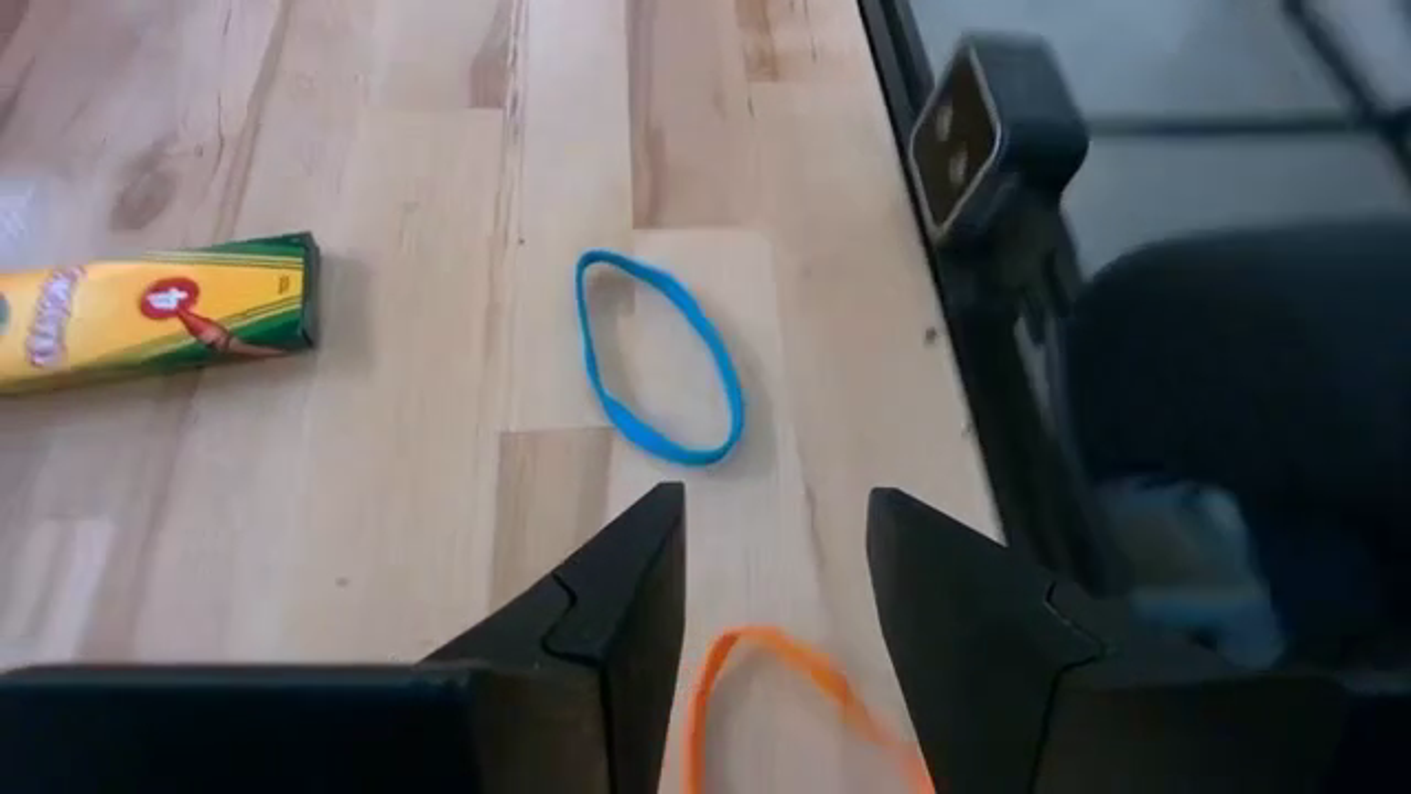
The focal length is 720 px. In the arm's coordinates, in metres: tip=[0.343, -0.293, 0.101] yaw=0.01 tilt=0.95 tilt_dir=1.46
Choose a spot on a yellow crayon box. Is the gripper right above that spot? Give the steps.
Yellow crayon box: at (168, 309)
Going straight down, the gripper lands at: (702, 655)
Error right in the picture ≈ -0.149 m
Error up in the picture ≈ 0.084 m
Picture right, in the arm's axes = (cos(yaw), sin(yaw)) = (cos(0.01), sin(0.01)) = (1.000, 0.010)
Picture up, in the arm's axes = (-sin(yaw), cos(yaw)) = (-0.010, 1.000)
Move = error right × picture right + error up × picture up = -0.149 × (1.000, 0.010) + 0.084 × (-0.010, 1.000) = (-0.150, 0.083) m
Target = tip + move = (0.343, -0.293) + (-0.150, 0.083) = (0.193, -0.210) m
Distance to move = √((-0.150)² + 0.083²) = 0.171 m
Lined up (within 0.02 m)? 0.171 ≥ 0.02, so no
